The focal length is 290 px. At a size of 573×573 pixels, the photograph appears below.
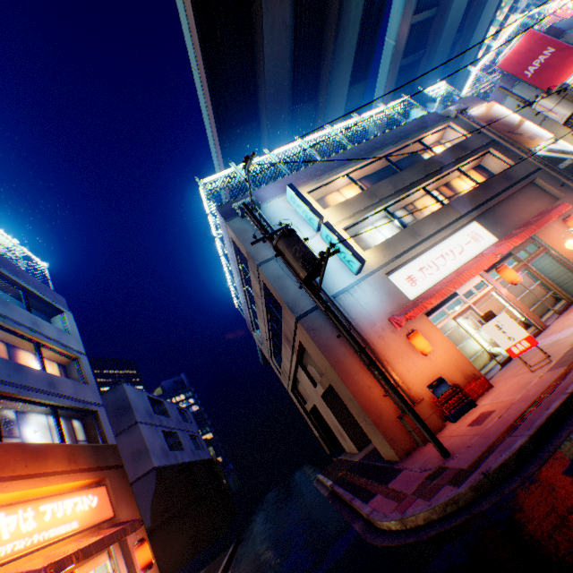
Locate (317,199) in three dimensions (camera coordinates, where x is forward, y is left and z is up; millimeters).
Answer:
(15922, -1717, 4851)

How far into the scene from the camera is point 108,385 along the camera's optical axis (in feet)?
232

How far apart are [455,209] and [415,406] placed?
33.4 ft

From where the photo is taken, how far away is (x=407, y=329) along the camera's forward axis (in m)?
10.6

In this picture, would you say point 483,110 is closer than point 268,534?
No

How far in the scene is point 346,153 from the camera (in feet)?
53.6

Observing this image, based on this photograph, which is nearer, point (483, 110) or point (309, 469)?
point (483, 110)

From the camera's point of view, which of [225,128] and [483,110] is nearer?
[483,110]

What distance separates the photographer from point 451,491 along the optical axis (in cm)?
541

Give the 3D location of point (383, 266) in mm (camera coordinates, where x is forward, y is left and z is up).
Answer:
(12578, -4265, 884)

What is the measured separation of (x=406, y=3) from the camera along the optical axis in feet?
85.3

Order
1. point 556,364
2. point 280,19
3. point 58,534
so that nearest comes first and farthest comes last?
point 556,364, point 58,534, point 280,19

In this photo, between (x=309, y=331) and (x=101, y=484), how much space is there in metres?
9.78

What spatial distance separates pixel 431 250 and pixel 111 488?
16.8 meters

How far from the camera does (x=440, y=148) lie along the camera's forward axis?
18344 mm

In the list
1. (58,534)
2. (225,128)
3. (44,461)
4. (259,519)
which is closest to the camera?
(58,534)

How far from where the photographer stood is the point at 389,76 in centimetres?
3139

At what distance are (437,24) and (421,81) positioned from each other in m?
5.08

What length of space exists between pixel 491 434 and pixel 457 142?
16.8 meters

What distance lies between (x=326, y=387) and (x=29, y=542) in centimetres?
1077

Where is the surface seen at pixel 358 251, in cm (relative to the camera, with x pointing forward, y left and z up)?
(1296, -326, 160)

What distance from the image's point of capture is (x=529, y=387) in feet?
24.0

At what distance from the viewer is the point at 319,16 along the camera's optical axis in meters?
22.9
